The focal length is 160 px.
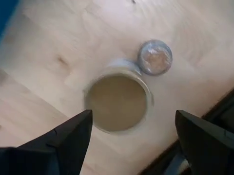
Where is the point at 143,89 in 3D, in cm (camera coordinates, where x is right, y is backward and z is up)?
(2.2, -13.2, -0.2)

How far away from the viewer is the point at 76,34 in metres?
0.23

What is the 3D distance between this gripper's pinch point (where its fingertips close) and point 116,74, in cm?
3.8

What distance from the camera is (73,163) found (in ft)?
0.24

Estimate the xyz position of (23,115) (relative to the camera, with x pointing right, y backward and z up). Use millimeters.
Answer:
(-162, -275, -49)

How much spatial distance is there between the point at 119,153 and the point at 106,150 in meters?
0.02

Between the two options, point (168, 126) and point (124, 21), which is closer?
point (124, 21)

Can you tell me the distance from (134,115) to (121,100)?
0.02 metres

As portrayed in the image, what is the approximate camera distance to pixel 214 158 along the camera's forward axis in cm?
6.8

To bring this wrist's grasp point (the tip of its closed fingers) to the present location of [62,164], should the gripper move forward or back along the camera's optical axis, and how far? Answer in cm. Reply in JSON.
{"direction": "back", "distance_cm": 4.6}

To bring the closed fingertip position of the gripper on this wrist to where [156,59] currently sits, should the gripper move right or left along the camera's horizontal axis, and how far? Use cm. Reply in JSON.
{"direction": "right", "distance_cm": 3.2}

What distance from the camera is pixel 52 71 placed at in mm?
248

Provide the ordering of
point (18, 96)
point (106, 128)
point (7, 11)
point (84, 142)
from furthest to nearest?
point (18, 96), point (7, 11), point (106, 128), point (84, 142)

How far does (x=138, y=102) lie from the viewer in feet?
0.45

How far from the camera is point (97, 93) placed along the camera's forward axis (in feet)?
0.44

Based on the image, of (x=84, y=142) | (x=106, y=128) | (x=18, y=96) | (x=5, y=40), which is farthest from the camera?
(x=18, y=96)

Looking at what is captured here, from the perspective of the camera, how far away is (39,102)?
26.5cm

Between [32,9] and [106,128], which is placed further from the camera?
[32,9]

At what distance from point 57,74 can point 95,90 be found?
139 mm

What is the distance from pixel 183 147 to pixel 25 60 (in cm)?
24.9

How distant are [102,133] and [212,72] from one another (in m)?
0.20

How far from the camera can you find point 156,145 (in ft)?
0.89

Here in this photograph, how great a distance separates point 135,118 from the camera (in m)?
0.14

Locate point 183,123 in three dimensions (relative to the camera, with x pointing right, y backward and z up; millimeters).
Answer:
(39, -94, -21)

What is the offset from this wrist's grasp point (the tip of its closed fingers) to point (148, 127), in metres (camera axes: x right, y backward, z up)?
(0.040, -0.154, -0.047)

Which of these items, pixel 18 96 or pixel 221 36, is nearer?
pixel 221 36

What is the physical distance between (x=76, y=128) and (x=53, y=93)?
0.660 ft
